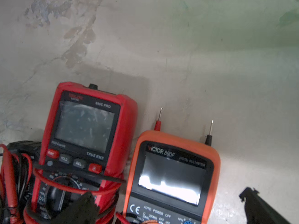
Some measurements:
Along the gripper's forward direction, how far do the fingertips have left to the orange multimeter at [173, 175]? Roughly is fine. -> 4 centimetres
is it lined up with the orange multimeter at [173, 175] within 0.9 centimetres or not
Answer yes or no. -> No
